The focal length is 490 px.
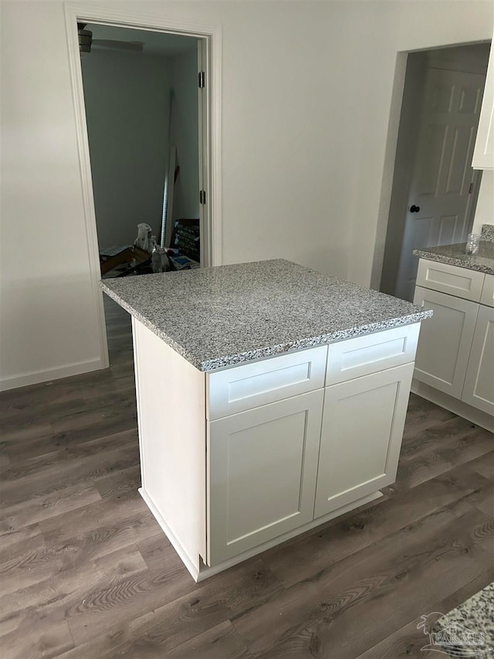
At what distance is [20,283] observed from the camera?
295 cm

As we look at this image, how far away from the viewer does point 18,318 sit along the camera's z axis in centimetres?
302

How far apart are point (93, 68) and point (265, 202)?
334cm

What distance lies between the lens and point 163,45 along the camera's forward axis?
17.2 ft

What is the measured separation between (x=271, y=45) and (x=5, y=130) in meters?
1.81

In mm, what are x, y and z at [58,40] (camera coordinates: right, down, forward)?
(-1021, -1562, 2662)

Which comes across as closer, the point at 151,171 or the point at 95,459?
the point at 95,459

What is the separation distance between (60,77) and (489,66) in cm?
232

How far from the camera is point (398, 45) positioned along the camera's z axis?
3553 mm

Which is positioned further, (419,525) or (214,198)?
(214,198)

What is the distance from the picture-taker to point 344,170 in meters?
3.95

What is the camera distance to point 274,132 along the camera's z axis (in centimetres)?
354

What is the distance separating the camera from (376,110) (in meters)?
3.79

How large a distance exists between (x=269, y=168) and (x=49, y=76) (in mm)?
1555

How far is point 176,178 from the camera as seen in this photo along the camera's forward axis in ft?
20.2

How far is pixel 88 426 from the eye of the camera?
2.72 m

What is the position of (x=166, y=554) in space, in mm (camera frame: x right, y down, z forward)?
(-311, 865, 1894)

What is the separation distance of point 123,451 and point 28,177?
1630 mm

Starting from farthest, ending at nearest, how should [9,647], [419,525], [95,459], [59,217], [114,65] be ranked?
[114,65] > [59,217] > [95,459] > [419,525] > [9,647]

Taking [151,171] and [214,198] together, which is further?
[151,171]

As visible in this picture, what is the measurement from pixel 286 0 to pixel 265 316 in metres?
2.65

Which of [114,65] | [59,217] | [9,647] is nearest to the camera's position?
[9,647]

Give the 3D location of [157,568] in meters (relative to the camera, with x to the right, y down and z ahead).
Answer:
(-0.33, 0.89, 1.83)
